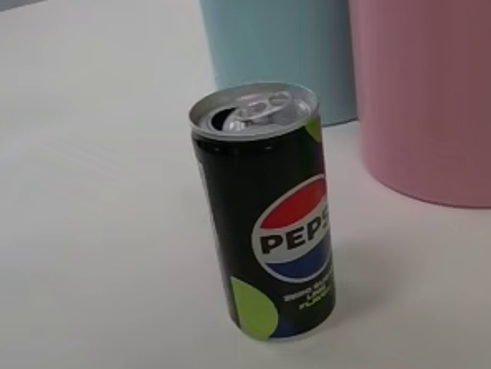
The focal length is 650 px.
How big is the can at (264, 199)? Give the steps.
Actual span ~ 11.0 cm
Endpoints: (250, 85), (282, 338)
Span in the image = sqrt((282 - 250)**2 + (338 - 85)**2) = 255 px
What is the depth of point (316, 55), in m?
0.442
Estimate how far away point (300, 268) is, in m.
0.272
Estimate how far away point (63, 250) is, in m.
0.370
